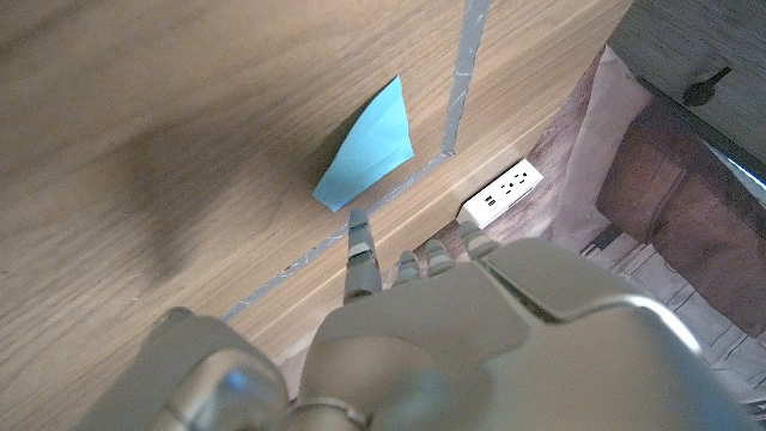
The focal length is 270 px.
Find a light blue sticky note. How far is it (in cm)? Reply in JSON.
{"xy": [376, 149], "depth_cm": 17.9}
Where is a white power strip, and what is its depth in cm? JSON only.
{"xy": [491, 202], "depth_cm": 46.7}
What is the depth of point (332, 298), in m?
0.425
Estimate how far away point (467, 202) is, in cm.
47.1
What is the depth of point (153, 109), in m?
0.089
